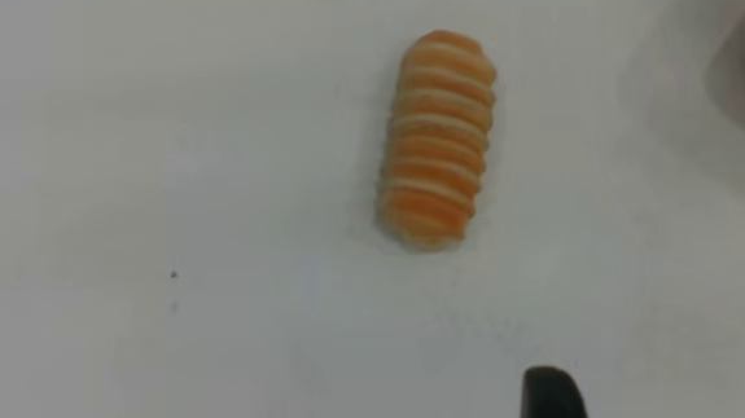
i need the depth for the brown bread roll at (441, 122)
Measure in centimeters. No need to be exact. 48 cm.
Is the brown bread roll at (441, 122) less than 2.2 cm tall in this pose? No.
